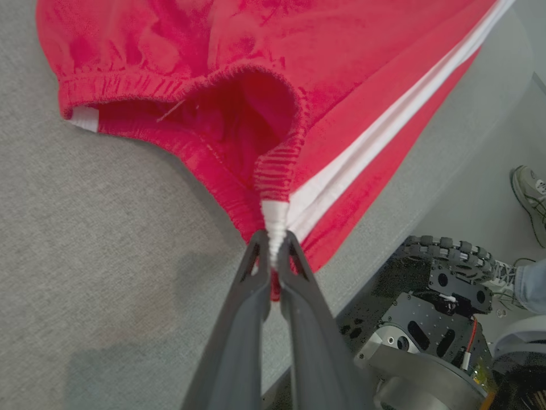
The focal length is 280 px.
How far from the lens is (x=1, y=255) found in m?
0.149

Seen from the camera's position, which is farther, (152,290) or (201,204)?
(201,204)

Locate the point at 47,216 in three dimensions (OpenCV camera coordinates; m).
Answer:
(-0.130, 0.006, 0.161)

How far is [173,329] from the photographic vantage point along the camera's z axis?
181mm

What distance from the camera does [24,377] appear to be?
144 mm

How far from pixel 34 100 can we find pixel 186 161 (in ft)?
0.319

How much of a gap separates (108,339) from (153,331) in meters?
0.025

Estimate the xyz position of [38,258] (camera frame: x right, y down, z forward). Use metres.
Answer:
(-0.132, 0.030, 0.156)

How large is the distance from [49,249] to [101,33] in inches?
5.23

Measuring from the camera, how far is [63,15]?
16.7 cm

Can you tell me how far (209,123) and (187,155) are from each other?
0.026 m

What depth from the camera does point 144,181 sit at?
18.6 centimetres

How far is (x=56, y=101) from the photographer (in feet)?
0.575

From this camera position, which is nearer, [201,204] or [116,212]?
[116,212]

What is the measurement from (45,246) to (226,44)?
0.573 ft

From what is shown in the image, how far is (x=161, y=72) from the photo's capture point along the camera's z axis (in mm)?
182

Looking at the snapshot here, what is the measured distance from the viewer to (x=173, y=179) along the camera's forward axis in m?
0.195

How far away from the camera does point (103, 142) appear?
18.1 cm

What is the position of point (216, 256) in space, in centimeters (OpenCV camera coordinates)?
(-4.0, 3.7, 20.0)

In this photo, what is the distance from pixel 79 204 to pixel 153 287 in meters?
0.068
